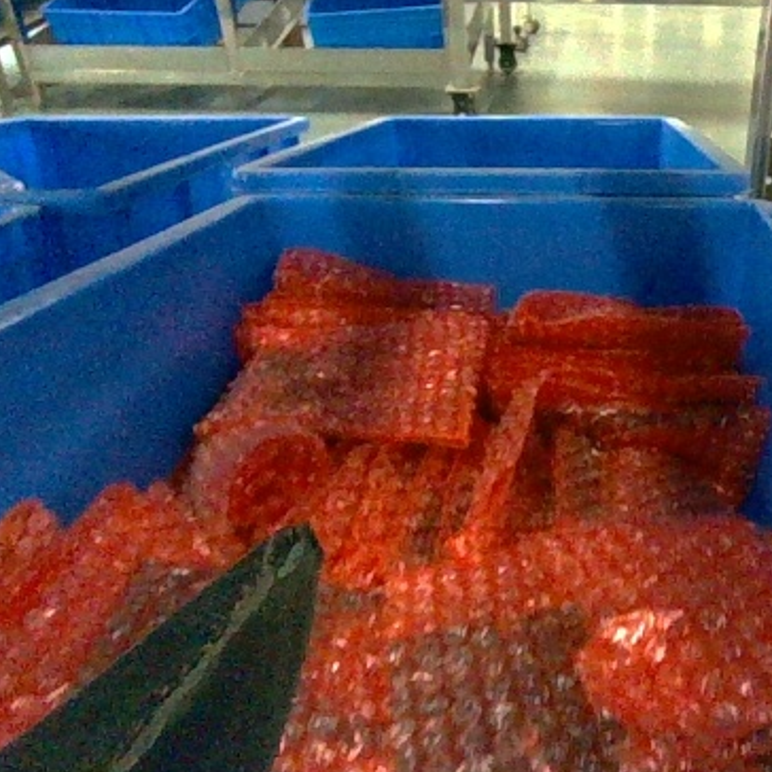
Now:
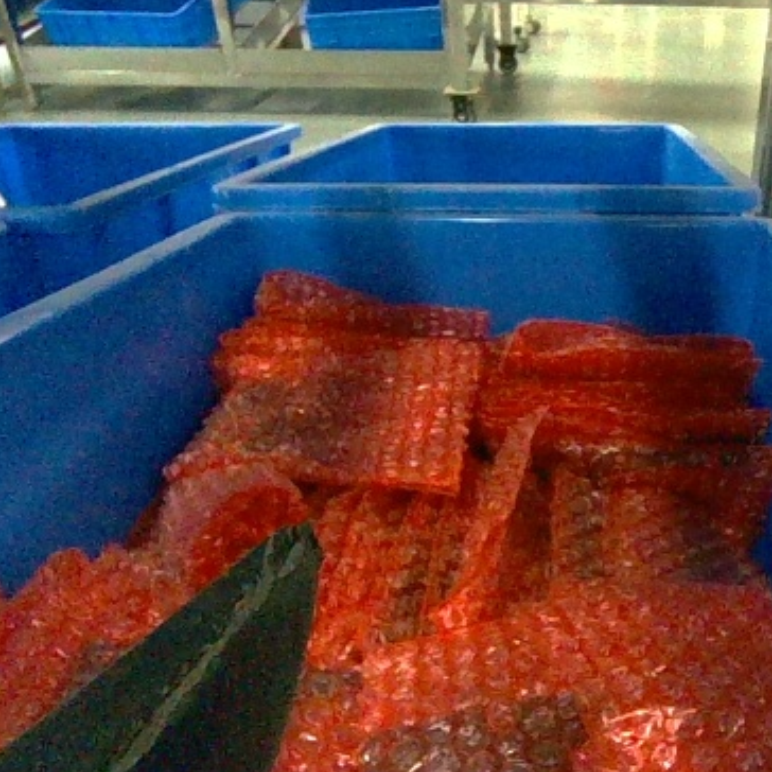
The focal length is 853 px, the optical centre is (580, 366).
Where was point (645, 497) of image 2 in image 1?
[641, 453]
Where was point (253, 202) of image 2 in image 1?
[270, 185]
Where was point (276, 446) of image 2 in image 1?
[298, 406]
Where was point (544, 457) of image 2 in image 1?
[546, 417]
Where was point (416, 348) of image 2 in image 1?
[426, 320]
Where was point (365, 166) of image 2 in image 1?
[372, 155]
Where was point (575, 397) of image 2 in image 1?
[576, 363]
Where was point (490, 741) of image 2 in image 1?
[501, 642]
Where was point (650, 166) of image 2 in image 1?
[646, 155]
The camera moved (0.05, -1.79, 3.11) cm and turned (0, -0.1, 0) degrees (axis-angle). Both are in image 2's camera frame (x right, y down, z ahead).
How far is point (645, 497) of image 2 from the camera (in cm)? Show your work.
In image 1: (641, 453)
Lens distortion: small
Corrected for the turn = (641, 453) rotated by (0, 0.1, 0) degrees = (642, 453)
Shift in y = 453 - 497 = -44 px
Pixels from centre = 453 - 366 = 87 px
Depth = (focal length × move down - pixels from centre × move ahead) / shift = (853 × (-1.79) - 87 × 3.11) / (-44) = (-1526.87 - 270.57) / (-44) = -1797.44 / (-44) = 40.9 cm
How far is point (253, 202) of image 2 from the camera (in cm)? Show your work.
In image 1: (270, 185)
Lens distortion: small
Corrected for the turn = (270, 185) rotated by (0, 0.1, 0) degrees = (272, 185)
Shift in x = 272 - 253 = 19 px
Pixels from centre = 272 - 580 = -308 px
Depth = (focal length × move right - pixels from centre × move ahead) / shift = (853 × 0.05 - (-308) × 3.11) / 19 = (42.65 - (-957.88)) / 19 = 1000.53 / 19 = 52.7 cm
